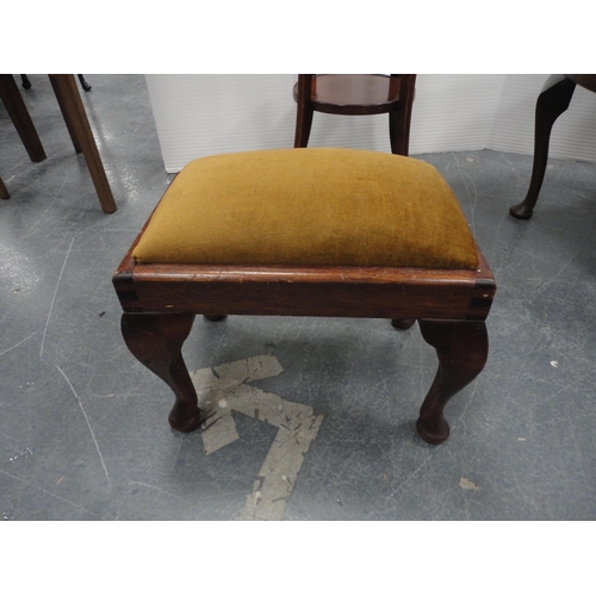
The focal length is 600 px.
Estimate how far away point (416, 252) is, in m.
0.76
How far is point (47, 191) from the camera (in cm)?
168.5
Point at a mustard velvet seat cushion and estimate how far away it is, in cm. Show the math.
Location: (309, 212)
Edges: (154, 212), (464, 217)
Size in pixels = sqrt((464 - 154)**2 + (217 - 212)**2) = 310 px
Real size ~ 39.7 cm
Depth = focal length * real size / size in pixels = 600 * 39.7 / 310 = 76.8 cm
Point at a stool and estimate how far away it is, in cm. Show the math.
Location: (306, 259)
Edges: (128, 255), (489, 269)
Size in pixels = sqrt((489 - 128)**2 + (269 - 255)**2) = 361 px
Real size ~ 46.5 cm
Depth = focal length * real size / size in pixels = 600 * 46.5 / 361 = 77.3 cm
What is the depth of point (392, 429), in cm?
100.3
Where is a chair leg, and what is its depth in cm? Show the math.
Location: (542, 137)
Edges: (522, 218), (560, 75)
Size in pixels = sqrt((560 - 522)**2 + (218 - 75)**2) = 148 px
Real size ~ 33.2 cm
Depth = focal length * real size / size in pixels = 600 * 33.2 / 148 = 134.6 cm
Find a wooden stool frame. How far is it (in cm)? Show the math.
Location: (306, 296)
Edges: (120, 303), (482, 321)
Size in pixels = sqrt((482 - 120)**2 + (321 - 303)**2) = 362 px
Real size ~ 47.1 cm
Depth = focal length * real size / size in pixels = 600 * 47.1 / 362 = 78.1 cm
